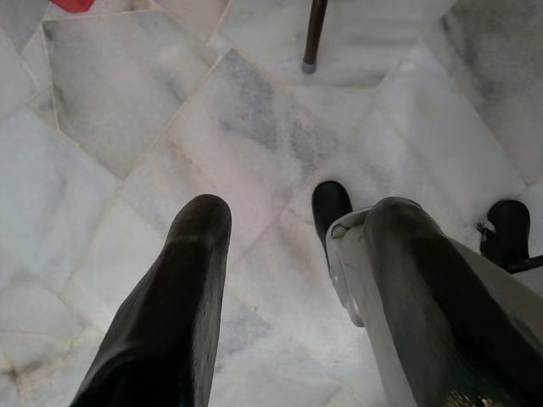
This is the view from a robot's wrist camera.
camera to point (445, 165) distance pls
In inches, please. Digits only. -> 24
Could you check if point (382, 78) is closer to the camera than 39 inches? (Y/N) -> Y
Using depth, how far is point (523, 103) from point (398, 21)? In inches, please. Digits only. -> 10
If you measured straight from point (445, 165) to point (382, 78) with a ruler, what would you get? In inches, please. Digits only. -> 8
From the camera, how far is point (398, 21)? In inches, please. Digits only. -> 23
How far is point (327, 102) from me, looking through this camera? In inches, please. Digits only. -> 24
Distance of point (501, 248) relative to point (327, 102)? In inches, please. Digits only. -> 15
